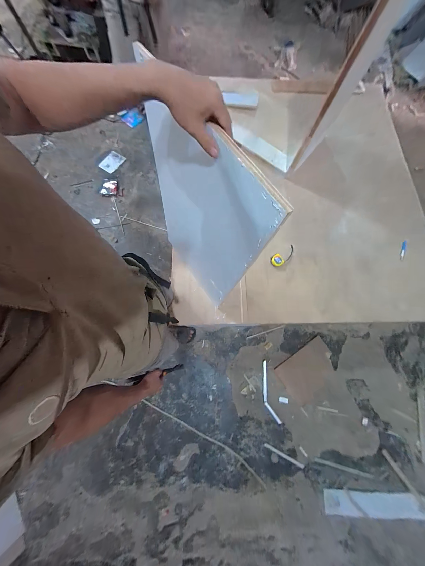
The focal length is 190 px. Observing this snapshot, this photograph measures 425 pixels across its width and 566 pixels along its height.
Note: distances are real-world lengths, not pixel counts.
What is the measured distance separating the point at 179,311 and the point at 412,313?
139.2 centimetres

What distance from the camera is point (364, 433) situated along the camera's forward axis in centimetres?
126.3

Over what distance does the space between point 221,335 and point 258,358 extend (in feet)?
0.988

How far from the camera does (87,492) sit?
1064mm

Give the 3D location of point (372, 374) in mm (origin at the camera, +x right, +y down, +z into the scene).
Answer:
(1136, 656, 1388)

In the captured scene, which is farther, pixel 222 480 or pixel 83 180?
pixel 83 180

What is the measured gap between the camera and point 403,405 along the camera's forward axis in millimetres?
1361

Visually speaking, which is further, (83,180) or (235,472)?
(83,180)

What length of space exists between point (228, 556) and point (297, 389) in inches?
36.78

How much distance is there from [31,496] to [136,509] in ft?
1.769

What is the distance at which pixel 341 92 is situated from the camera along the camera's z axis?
1548 millimetres

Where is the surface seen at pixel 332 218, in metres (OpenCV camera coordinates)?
(0.859, -0.458, 1.392)

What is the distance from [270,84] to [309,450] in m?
2.690

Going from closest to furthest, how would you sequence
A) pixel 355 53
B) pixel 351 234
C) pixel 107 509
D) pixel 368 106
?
1. pixel 355 53
2. pixel 107 509
3. pixel 351 234
4. pixel 368 106

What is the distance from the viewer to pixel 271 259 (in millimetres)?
1155

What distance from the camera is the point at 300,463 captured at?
1.214m

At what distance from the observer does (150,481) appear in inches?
43.62

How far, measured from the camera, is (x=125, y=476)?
3.596 ft

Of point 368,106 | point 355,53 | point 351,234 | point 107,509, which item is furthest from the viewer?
point 368,106

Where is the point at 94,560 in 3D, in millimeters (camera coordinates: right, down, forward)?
(-625, 1465, 1021)

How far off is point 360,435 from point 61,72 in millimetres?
2009

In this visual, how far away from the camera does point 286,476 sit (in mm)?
1184

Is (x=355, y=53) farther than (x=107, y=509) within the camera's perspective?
No
